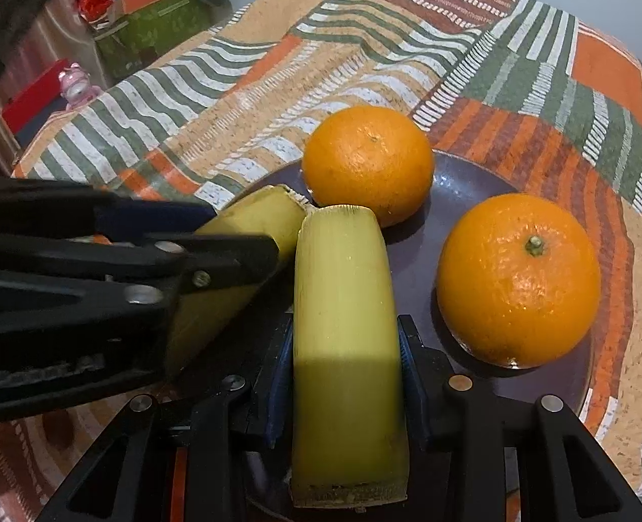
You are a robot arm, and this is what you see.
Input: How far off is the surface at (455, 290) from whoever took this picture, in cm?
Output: 10.0
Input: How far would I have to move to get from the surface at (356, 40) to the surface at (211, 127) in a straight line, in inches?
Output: 6.5
